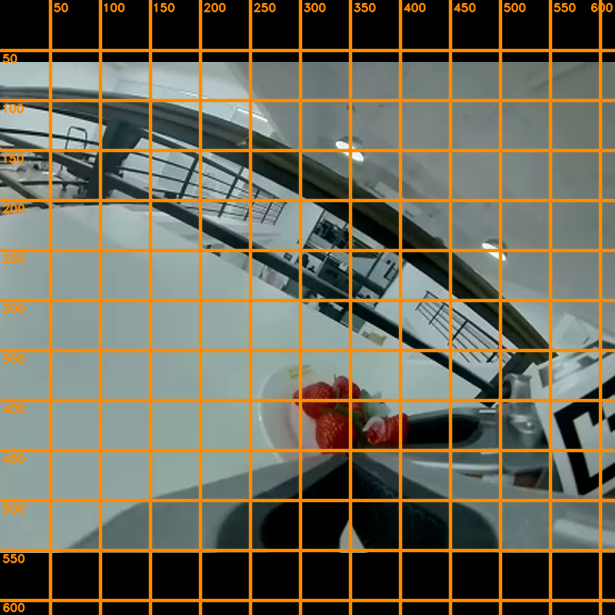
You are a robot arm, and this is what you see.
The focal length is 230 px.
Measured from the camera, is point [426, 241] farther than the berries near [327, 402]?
yes
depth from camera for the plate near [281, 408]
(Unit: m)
about 0.186 m
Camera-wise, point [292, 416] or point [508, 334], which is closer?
point [292, 416]
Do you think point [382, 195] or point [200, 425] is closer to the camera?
point [200, 425]
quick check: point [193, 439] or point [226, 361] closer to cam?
point [193, 439]
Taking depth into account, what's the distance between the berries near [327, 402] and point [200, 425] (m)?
about 0.101 m
